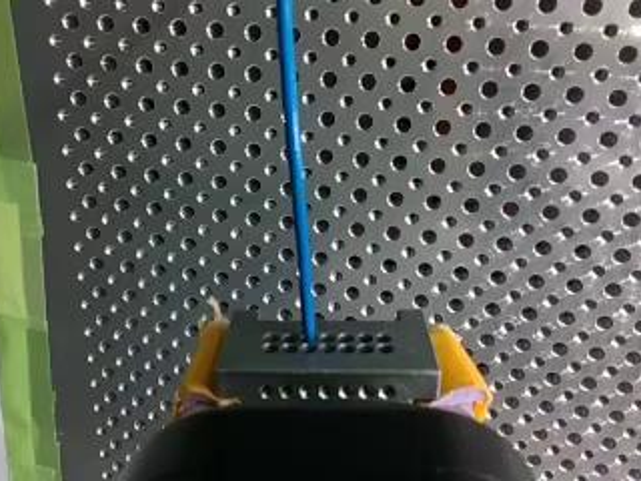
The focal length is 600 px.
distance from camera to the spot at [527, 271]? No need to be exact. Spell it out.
three hundred thirty-two millimetres
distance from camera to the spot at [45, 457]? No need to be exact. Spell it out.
four hundred forty-seven millimetres
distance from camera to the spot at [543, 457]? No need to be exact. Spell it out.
three hundred seventy-four millimetres
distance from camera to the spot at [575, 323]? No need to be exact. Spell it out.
three hundred thirty-nine millimetres
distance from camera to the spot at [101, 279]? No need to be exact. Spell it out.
three hundred eighty millimetres
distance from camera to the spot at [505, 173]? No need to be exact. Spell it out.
three hundred fifteen millimetres
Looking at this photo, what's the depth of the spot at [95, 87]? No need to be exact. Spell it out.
three hundred thirty-six millimetres
